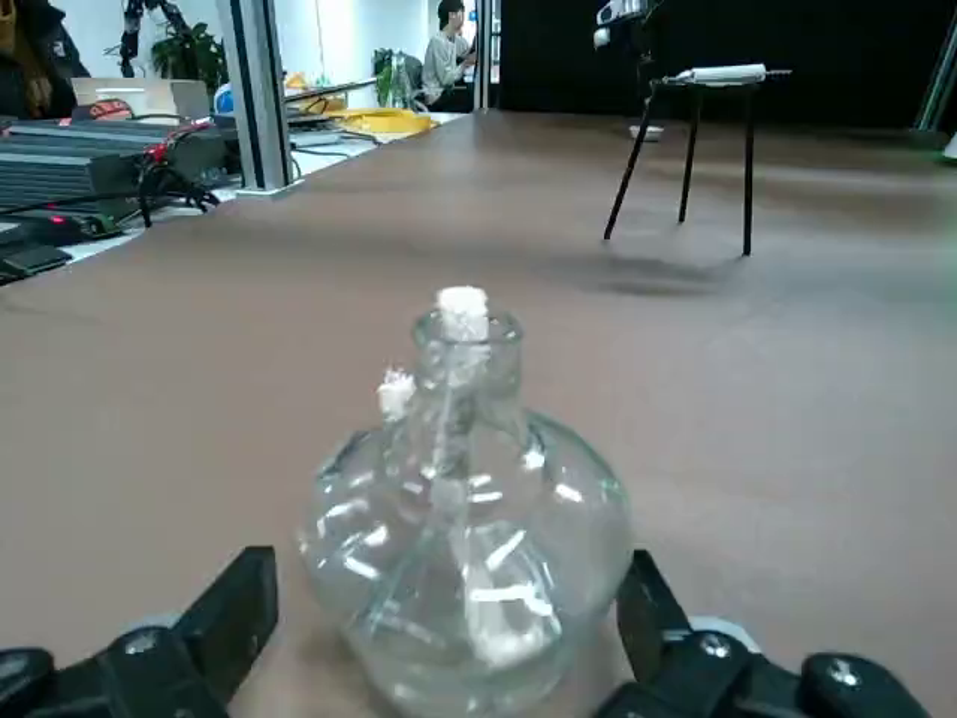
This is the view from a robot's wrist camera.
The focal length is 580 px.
Are my finger tips less than 0.1 meters off from the lamp near (471, 554)? yes
